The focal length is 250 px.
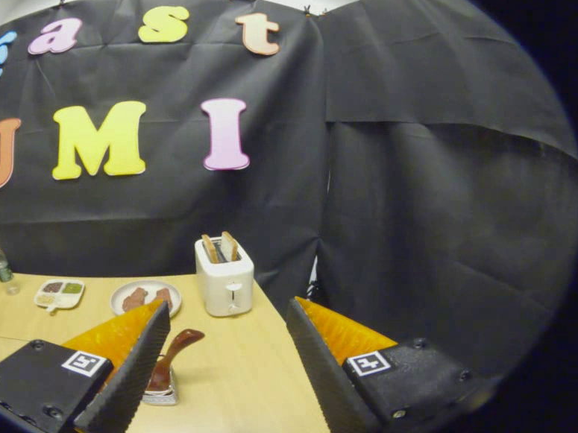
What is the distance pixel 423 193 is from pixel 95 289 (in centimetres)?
113.1

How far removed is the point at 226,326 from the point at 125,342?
0.54 meters

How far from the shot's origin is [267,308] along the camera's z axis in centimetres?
63.6

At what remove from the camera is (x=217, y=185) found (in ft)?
2.86

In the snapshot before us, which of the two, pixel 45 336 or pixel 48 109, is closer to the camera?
pixel 45 336

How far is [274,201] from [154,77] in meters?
0.76

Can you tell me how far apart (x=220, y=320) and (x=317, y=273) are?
68.7cm

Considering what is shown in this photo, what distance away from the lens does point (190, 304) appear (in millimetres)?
598

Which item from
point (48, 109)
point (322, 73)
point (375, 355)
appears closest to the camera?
point (375, 355)

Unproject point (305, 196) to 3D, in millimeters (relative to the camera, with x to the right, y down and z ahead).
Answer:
(75, -99, 1061)

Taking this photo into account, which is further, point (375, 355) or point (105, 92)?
point (105, 92)

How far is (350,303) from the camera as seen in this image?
0.99 metres

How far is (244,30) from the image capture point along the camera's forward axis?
750 mm

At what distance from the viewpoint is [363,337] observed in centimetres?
10.1

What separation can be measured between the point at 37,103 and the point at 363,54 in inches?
52.89

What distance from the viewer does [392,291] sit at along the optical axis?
822 millimetres

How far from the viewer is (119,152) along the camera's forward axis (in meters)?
0.66

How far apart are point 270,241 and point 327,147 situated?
54.3 cm

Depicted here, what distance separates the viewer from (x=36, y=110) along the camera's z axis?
1.345ft

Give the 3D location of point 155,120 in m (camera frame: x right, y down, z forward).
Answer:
(-0.456, -0.399, 0.696)

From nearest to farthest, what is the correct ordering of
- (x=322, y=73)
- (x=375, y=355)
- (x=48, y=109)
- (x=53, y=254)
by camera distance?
(x=375, y=355) < (x=48, y=109) < (x=53, y=254) < (x=322, y=73)

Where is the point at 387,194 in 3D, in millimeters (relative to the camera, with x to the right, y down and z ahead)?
(374, -86, 843)
